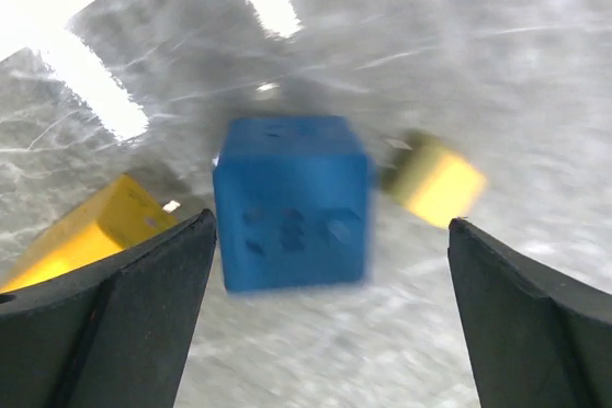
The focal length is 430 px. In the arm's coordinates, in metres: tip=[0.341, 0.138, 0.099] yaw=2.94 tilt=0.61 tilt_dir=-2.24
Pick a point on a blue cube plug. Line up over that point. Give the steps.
Blue cube plug: at (292, 177)
Where the gripper would land: (326, 217)
Gap right in the picture ≈ -0.011 m
Gap up in the picture ≈ 0.015 m
Picture right, in the arm's axes = (cos(yaw), sin(yaw)) = (cos(2.94), sin(2.94)) = (-0.980, 0.200)
Picture up, in the arm's axes = (-sin(yaw), cos(yaw)) = (-0.200, -0.980)
Move = gap right · picture right + gap up · picture up = -0.011 · (-0.980, 0.200) + 0.015 · (-0.200, -0.980) = (0.008, -0.017) m
Target = tip + move = (0.341, 0.138) + (0.008, -0.017) = (0.349, 0.121) m
Length of the move = √(0.008² + (-0.017)²) = 0.019 m
Lined up already (within 0.02 m)? 0.019 < 0.02, so yes
